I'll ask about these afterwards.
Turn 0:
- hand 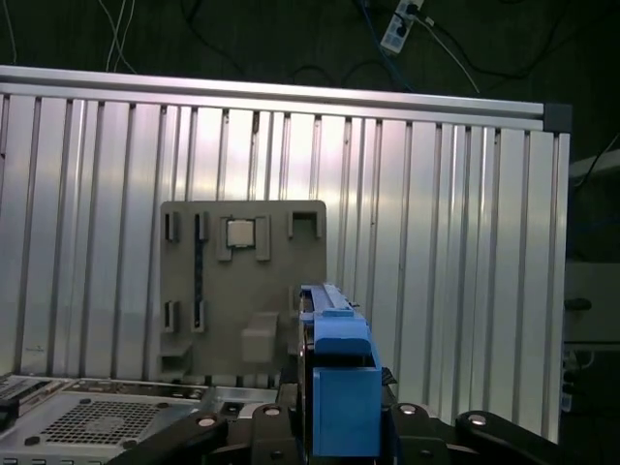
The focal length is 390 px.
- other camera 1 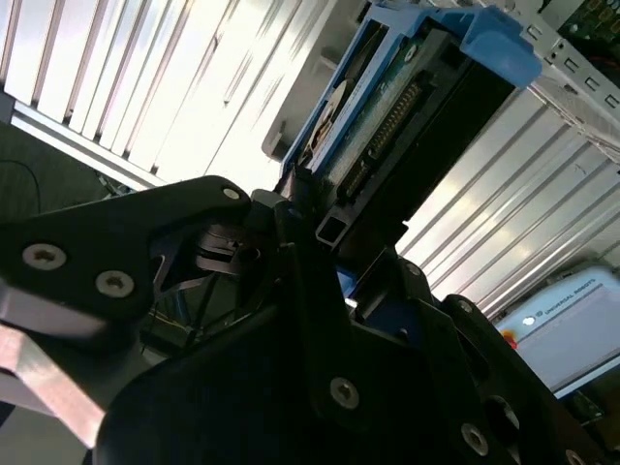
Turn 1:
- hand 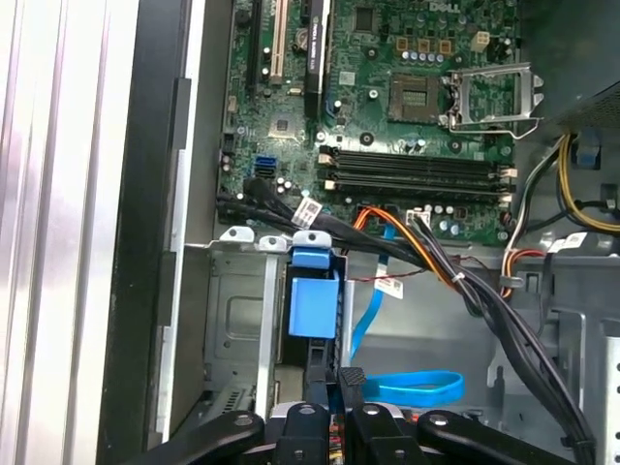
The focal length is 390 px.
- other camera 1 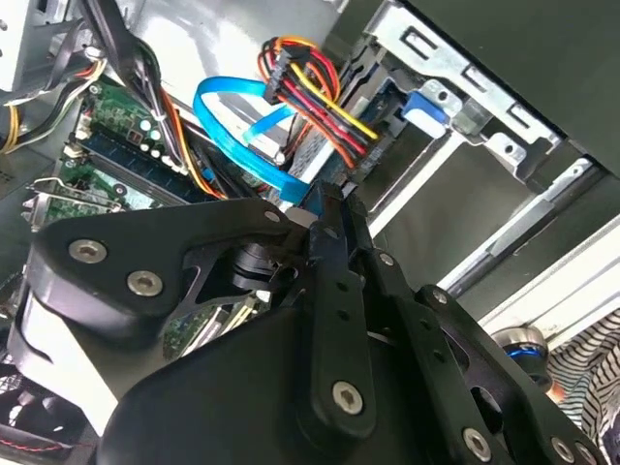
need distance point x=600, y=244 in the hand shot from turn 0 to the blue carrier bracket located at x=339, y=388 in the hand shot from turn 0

The distance is about 1.622 m.

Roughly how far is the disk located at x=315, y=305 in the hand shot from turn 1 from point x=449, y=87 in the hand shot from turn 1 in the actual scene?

The distance is about 0.247 m.

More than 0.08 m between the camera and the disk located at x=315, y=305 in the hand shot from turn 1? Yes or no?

Yes.

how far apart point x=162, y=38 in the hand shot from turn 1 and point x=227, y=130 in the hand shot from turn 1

My estimate is 0.157 m.

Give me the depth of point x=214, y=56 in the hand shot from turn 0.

About 1.348 m.

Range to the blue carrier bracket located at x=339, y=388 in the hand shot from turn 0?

I'd say 0.114 m.

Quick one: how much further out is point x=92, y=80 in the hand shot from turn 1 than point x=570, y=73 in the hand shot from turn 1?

I'd say 0.073 m.

